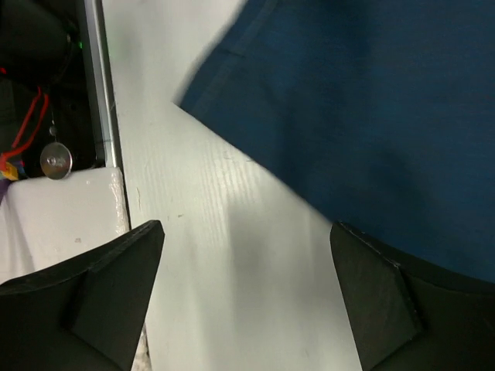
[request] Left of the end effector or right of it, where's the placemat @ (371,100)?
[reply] right
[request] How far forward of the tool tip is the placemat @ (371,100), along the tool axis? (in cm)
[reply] 10.2 centimetres
